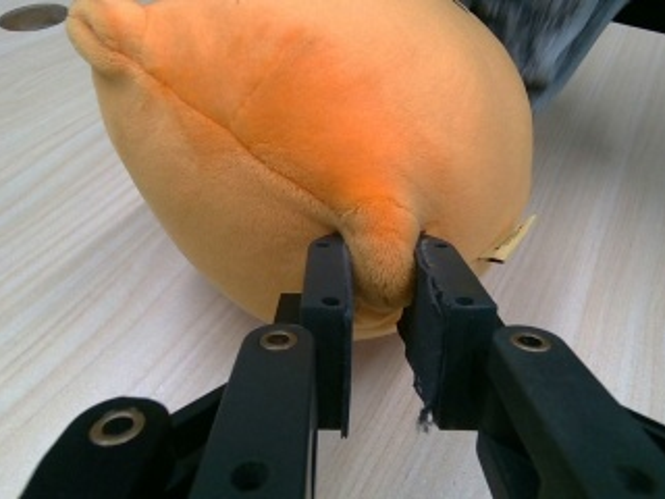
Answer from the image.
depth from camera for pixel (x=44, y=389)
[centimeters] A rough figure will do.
Pixel (x=44, y=389) sits about 15 cm away.
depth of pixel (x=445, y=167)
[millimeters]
Estimated at 106 mm.
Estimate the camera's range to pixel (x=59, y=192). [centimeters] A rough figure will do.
21 cm from the camera.
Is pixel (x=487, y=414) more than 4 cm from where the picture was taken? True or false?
True
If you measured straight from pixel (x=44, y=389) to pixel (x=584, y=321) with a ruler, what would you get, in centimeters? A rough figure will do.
Just about 19 cm.
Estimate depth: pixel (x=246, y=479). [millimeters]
That's 49 mm.
